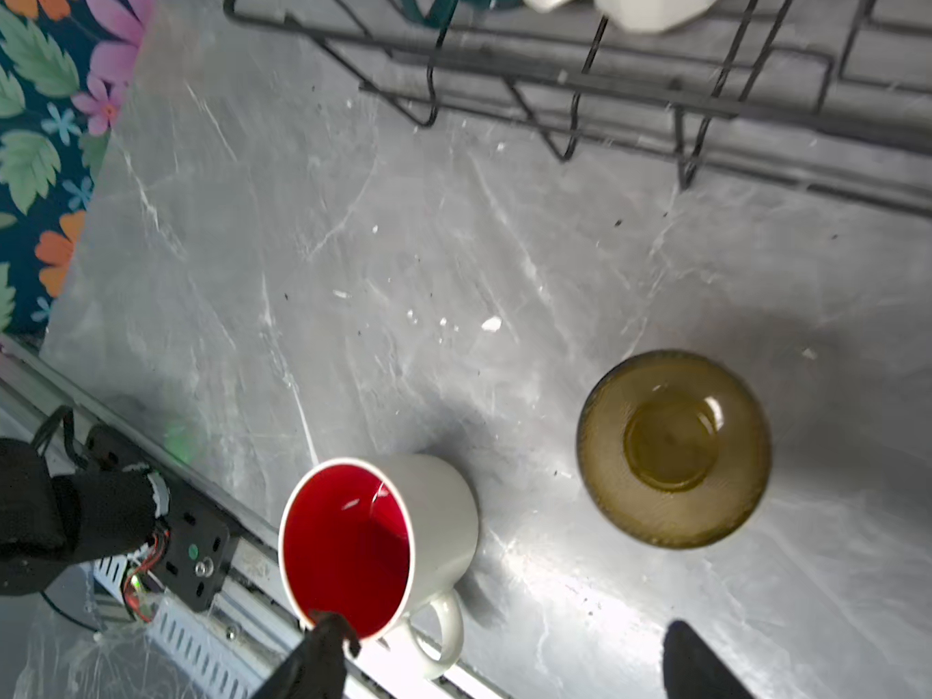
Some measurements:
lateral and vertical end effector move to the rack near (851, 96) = 0.186 m to the right / 0.105 m up
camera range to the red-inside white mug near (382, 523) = 0.302 m
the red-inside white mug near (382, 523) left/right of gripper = Left
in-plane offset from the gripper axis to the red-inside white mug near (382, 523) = 0.072 m to the left / 0.126 m down
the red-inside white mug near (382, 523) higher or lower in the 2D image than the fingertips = Higher
